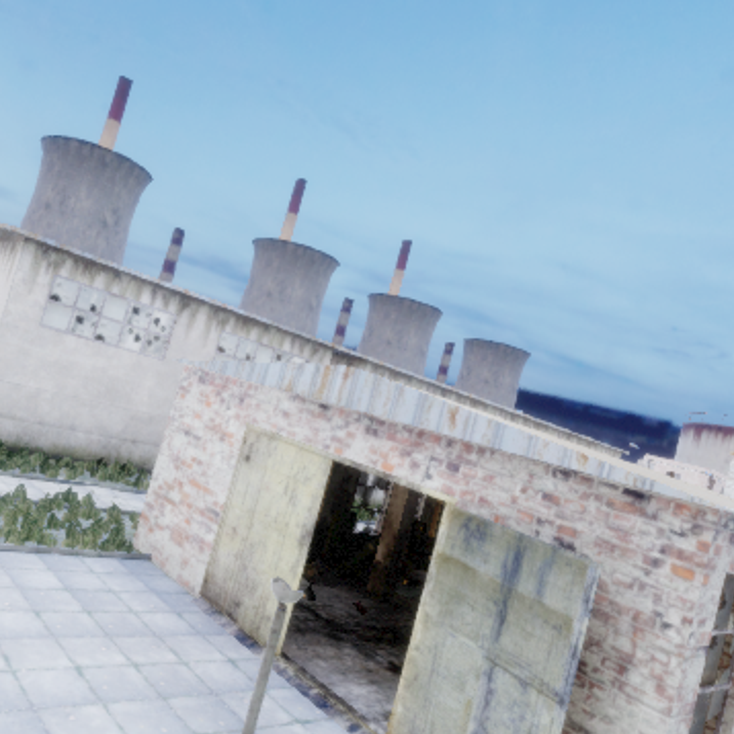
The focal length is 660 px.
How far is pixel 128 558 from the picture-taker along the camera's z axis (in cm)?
1553

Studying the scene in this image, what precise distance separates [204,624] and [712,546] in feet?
30.2

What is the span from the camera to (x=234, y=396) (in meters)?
15.3

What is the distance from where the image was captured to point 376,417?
12284 millimetres

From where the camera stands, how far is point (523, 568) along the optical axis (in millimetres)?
9469

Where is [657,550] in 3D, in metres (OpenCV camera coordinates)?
(3.47, 2.26, 8.82)

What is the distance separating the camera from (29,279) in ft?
74.5

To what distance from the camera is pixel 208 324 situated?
93.8ft

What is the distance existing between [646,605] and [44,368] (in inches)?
859

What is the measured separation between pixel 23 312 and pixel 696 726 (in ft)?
77.1

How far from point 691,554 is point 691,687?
1.63 metres

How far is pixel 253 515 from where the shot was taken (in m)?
13.9

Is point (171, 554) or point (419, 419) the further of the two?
point (171, 554)

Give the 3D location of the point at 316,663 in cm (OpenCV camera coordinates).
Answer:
(-107, 573, 1285)

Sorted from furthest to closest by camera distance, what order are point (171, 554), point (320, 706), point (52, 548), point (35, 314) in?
point (35, 314), point (171, 554), point (52, 548), point (320, 706)

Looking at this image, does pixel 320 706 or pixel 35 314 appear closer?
pixel 320 706

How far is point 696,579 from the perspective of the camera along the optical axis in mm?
8495

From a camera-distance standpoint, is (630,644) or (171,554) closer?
(630,644)

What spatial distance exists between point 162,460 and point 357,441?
6803 mm

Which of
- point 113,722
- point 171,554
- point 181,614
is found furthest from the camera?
point 171,554

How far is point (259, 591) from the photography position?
43.3 ft

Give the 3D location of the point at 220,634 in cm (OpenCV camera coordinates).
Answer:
(-299, 532, 1288)

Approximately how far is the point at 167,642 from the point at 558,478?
7.42 m
